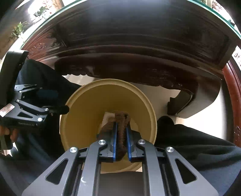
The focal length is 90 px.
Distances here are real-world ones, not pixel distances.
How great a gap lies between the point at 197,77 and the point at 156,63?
0.394ft

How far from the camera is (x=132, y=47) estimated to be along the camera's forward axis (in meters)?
0.18

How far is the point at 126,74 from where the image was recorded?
25.6cm

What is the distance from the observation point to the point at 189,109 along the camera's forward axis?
29.1 centimetres

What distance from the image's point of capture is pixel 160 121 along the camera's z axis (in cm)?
42.0

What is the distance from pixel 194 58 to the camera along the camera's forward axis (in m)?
0.14

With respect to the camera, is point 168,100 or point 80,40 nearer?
point 80,40

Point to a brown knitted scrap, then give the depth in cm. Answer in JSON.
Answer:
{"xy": [121, 120], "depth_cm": 11.6}

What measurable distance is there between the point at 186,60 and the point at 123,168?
0.984 feet

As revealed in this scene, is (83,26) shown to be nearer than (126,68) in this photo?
Yes

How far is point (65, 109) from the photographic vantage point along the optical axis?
14.4 cm

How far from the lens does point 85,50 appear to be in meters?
0.23

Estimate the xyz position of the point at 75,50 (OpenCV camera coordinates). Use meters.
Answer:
(-0.140, -0.158, 0.233)

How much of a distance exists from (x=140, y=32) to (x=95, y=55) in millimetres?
141

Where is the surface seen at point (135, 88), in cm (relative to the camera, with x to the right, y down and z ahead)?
(4.3, -3.6, 25.4)

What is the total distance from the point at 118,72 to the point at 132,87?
0.06 meters

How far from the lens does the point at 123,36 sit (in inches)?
6.63

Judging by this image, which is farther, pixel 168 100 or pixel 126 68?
pixel 168 100
